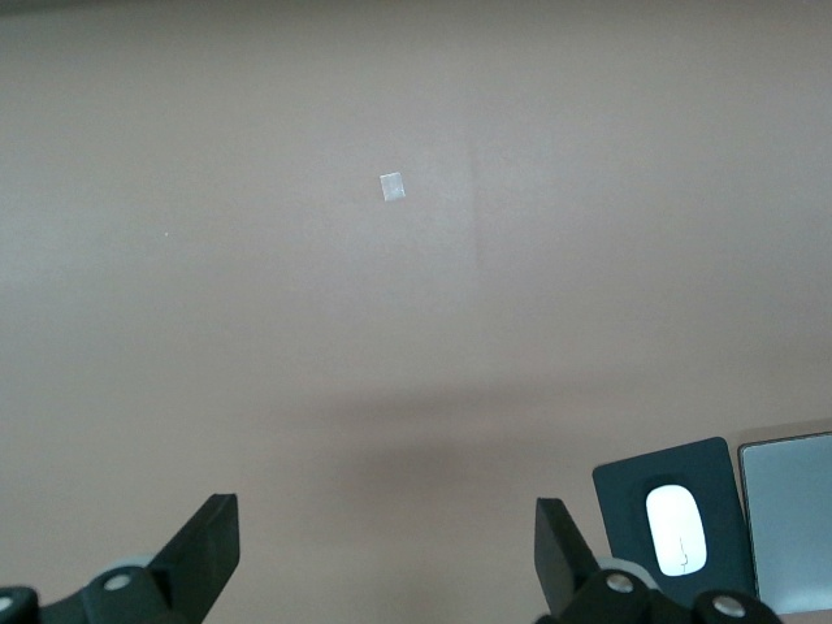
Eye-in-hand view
Planning a pinch grasp on the mouse at (676, 529): how wide is it (centimetres)? Round it. -> 6
Depth to the mouse at (676, 529), please. (Unit: centimetres) Round it. -> 59
Length of the mouse at (676, 529) (longest side) (centimetres)? Round it. -> 11
